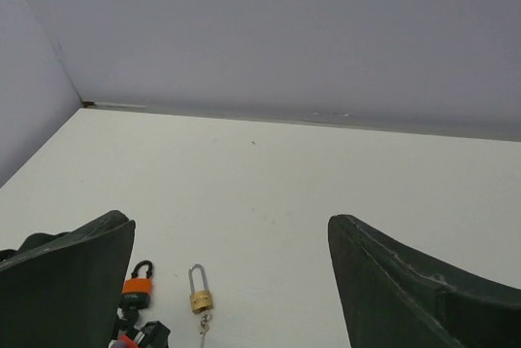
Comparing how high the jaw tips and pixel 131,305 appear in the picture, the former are higher.
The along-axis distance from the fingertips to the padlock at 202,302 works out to 12.6 cm.
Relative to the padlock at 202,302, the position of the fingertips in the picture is higher.
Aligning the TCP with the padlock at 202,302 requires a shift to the left.
